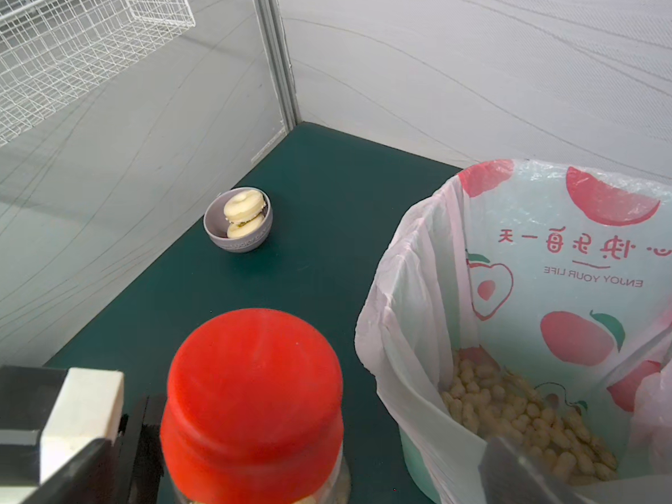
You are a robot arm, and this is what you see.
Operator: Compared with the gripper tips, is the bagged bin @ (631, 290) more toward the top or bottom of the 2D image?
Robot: top
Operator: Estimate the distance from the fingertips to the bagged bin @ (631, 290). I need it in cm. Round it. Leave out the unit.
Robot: 33
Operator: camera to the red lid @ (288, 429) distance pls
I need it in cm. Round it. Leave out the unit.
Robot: 12
